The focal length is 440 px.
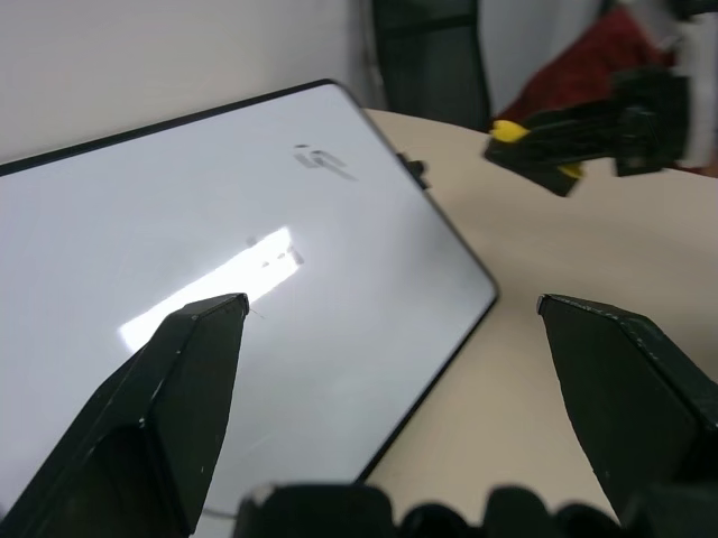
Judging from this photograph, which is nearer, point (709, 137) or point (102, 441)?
point (102, 441)

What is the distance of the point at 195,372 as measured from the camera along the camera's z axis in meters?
0.073

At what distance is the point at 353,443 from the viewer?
21.3 cm

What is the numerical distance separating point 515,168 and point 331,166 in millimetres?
133

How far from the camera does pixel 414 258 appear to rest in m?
0.292

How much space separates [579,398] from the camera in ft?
0.287

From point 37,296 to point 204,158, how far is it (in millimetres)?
106

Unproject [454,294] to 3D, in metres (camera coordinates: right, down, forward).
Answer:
(0.065, 0.015, 0.299)

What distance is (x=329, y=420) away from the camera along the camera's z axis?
21.1 cm

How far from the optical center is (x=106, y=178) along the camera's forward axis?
203mm

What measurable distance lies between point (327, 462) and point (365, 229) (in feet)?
0.456

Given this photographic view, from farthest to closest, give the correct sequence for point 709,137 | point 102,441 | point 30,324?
1. point 709,137
2. point 30,324
3. point 102,441

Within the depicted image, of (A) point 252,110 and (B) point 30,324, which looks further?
(A) point 252,110

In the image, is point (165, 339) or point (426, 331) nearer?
point (165, 339)

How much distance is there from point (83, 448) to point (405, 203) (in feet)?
0.894

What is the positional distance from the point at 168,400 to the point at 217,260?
0.522 feet

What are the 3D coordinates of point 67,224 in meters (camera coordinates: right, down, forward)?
(-0.124, -0.020, 0.186)

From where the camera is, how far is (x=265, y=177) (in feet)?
0.827

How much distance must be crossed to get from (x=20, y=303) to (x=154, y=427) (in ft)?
0.480

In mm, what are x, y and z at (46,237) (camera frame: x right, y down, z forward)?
(-129, -15, 179)

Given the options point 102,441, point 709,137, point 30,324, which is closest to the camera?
point 102,441

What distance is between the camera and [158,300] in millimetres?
193

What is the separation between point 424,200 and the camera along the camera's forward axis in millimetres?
322
